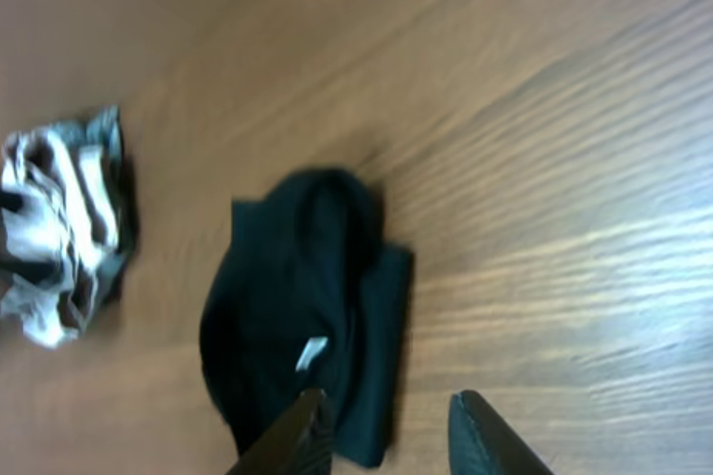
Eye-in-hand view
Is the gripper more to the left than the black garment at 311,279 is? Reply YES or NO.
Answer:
NO
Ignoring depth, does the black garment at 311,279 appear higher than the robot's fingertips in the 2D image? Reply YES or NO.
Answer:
YES.
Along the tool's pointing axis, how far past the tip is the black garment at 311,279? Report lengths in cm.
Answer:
About 26.7cm along the axis.
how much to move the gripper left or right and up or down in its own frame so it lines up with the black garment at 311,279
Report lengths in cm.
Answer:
Go 6.1cm to the left and 12.5cm down.
